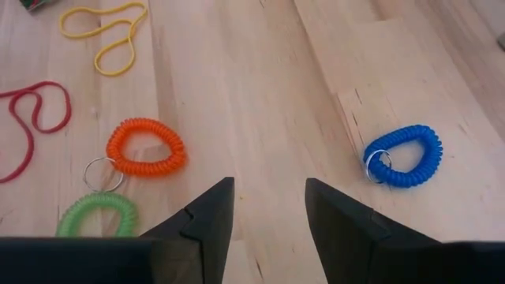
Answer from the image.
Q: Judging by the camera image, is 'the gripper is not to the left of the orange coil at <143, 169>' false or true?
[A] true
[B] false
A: A
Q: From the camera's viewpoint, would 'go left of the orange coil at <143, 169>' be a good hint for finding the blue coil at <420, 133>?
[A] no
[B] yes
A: A
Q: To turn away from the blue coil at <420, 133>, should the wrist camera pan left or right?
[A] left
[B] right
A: A
